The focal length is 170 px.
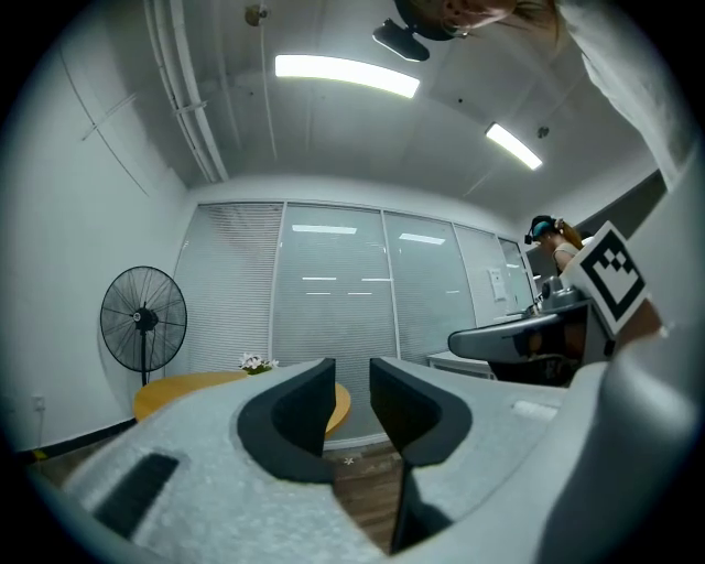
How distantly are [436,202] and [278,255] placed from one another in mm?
2358

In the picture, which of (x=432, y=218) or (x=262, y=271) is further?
(x=432, y=218)

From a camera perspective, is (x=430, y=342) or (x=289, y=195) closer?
(x=430, y=342)

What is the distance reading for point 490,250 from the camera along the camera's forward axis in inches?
89.66

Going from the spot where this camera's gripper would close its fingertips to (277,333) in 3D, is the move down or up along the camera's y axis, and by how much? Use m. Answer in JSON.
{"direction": "down", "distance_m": 0.430}

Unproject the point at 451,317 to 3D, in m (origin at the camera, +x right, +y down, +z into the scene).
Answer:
(1.108, 0.484, 1.676)

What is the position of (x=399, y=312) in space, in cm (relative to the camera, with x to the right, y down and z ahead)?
(45.7, 36.6, 156.2)

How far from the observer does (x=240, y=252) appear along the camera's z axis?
1.412 m

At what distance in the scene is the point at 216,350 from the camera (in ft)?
3.546

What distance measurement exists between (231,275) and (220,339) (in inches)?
22.43

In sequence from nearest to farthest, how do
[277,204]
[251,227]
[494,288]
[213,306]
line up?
[213,306] → [251,227] → [277,204] → [494,288]

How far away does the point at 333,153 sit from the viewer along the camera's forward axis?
2.142 metres

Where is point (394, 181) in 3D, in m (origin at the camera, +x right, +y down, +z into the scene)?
(0.627, -1.381, 2.222)

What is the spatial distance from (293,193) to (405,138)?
74.85 inches

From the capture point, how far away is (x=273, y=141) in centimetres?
157.3

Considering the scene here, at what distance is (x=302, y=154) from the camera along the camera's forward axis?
2.015 m

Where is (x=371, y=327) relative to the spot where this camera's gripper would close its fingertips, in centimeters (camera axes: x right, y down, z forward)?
(16.8, 42.6, 134.7)

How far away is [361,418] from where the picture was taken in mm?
1162

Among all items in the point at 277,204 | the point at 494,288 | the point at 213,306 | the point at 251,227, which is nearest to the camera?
the point at 213,306

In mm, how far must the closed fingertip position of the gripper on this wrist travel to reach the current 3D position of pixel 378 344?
1445

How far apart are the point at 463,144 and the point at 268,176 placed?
305.2 cm

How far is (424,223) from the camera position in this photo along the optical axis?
6.793 ft

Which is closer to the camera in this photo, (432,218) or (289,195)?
(289,195)

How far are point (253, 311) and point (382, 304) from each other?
1.159 meters

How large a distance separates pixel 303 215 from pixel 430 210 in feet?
5.695

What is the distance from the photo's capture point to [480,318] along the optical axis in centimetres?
176.8

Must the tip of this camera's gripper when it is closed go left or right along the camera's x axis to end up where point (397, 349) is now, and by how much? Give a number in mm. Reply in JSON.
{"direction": "right", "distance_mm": 406}
